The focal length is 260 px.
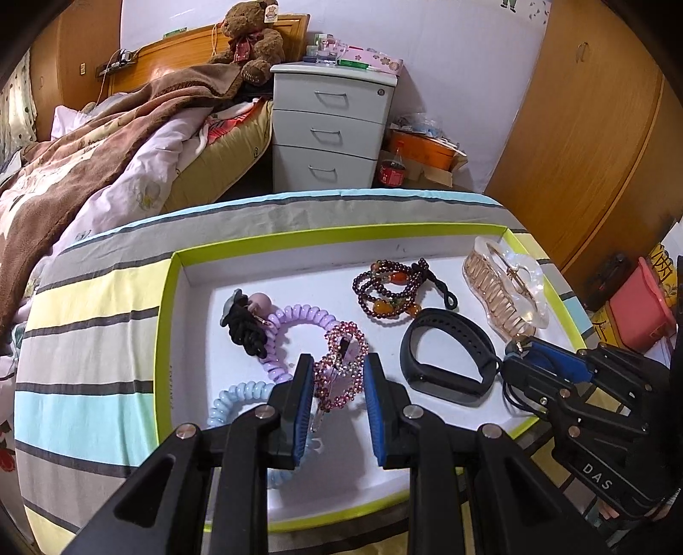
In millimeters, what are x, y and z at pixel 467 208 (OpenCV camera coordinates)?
(155, -102, 275)

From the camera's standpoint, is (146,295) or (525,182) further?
(525,182)

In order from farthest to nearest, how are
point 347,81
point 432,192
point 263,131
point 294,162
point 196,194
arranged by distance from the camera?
1. point 294,162
2. point 263,131
3. point 347,81
4. point 196,194
5. point 432,192

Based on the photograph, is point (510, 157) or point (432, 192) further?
point (510, 157)

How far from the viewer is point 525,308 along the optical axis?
0.456 feet

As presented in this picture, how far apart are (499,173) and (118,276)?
1.438 m

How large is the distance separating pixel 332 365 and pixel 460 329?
0.280 feet

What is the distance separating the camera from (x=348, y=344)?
5.34 inches

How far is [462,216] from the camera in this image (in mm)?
260

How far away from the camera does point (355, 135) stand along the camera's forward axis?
2.479 feet

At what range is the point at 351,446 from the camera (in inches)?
4.59

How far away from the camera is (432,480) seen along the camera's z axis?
50 millimetres

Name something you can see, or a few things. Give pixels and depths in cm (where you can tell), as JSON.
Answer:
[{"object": "black wristband", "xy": [448, 354], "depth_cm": 15.5}, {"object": "black scrunchie", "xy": [246, 329], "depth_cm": 12.9}, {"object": "pink rhinestone clip", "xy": [340, 367], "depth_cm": 13.4}, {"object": "dark bead bracelet", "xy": [393, 288]}, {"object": "wooden wardrobe", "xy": [598, 128]}, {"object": "brown blanket", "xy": [86, 171]}]

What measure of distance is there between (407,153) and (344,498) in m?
1.133

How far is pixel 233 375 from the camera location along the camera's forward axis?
0.427ft

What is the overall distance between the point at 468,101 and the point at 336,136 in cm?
73.1

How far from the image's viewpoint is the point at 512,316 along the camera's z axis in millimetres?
151

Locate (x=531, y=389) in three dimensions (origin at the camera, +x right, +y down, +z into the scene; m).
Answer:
(0.111, 0.055, 0.113)
